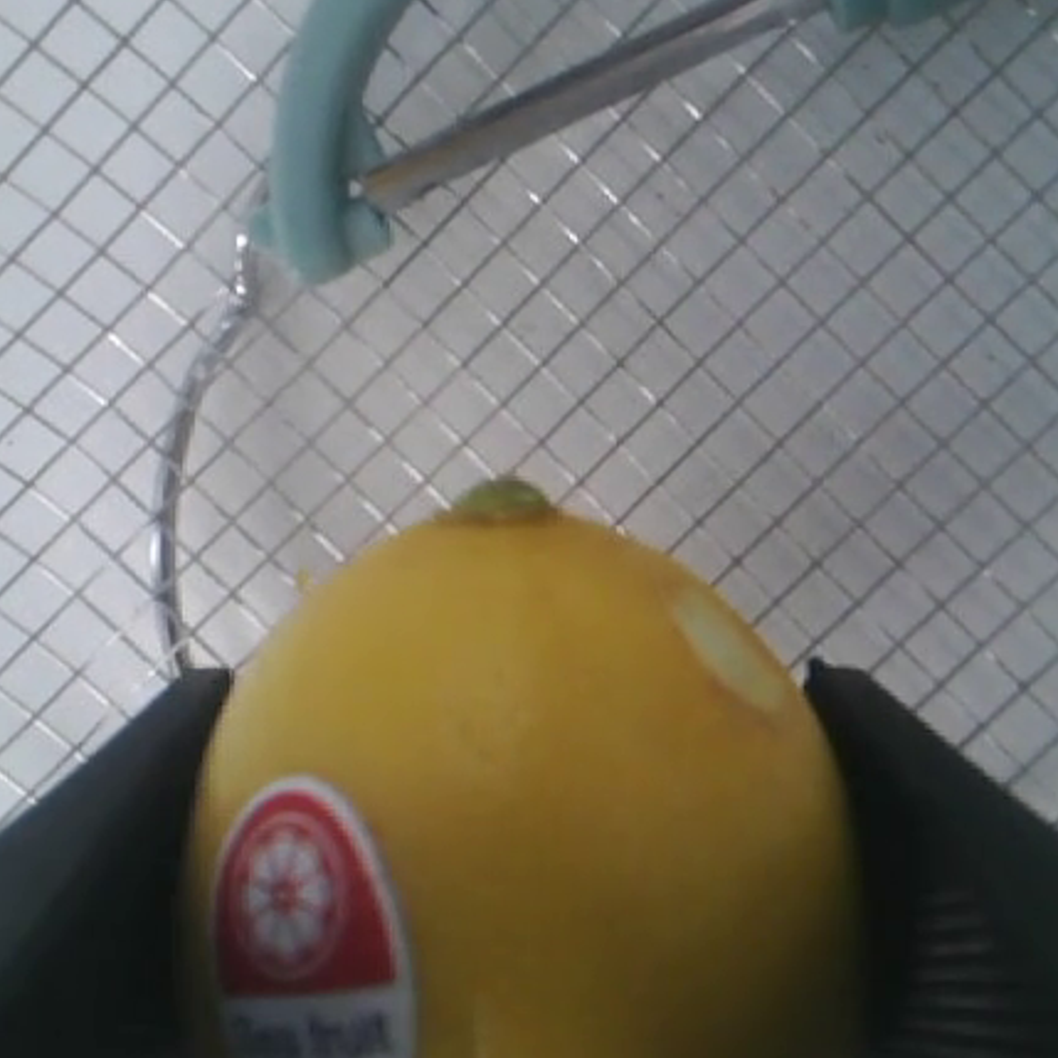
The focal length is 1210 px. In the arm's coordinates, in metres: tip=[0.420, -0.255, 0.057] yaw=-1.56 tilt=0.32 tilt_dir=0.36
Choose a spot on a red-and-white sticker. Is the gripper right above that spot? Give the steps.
Red-and-white sticker: at (307, 916)
Where the gripper would land: (524, 754)
Offset right in the image ≈ -0.012 m
Offset up in the image ≈ -0.002 m
Image right, in the arm's axes = (cos(yaw), sin(yaw)) = (cos(-1.56), sin(-1.56)) = (0.011, -1.000)
Image up, in the arm's axes = (-sin(yaw), cos(yaw)) = (1.000, 0.011)
Move = offset right · image right + offset up · image up = -0.012 · (0.011, -1.000) + (-0.002) · (1.000, 0.011) = (-0.002, 0.012) m
Goal = tip + move = (0.420, -0.255) + (-0.002, 0.012) = (0.418, -0.243) m
Length of the move = √((-0.002)² + 0.012²) = 0.012 m
Lined up (within 0.02 m)? 0.012 < 0.02, so yes
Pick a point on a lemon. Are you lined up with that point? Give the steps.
Lemon: at (524, 758)
Where the gripper would land: (524, 754)
Offset right in the image ≈ 0.003 m
Offset up in the image ≈ 0.009 m
Image right, in the arm's axes = (cos(yaw), sin(yaw)) = (cos(-1.56), sin(-1.56)) = (0.011, -1.000)
Image up, in the arm's axes = (-sin(yaw), cos(yaw)) = (1.000, 0.011)
Move = offset right · image right + offset up · image up = 0.003 · (0.011, -1.000) + 0.009 · (1.000, 0.011) = (0.009, -0.003) m
Goal = tip + move = (0.420, -0.255) + (0.009, -0.003) = (0.429, -0.258) m
Length of the move = √(0.009² + (-0.003)²) = 0.009 m
Lined up (within 0.02 m)? 0.009 < 0.02, so yes
